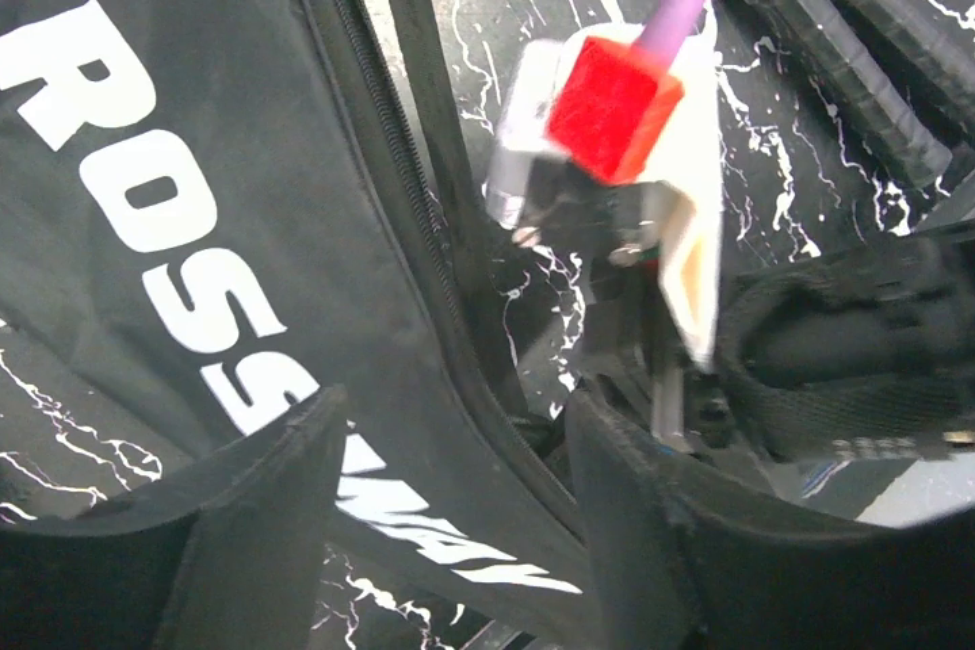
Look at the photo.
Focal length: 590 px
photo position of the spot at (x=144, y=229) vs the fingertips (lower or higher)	higher
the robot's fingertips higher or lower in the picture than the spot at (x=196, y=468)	higher
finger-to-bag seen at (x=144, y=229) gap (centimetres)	14.8
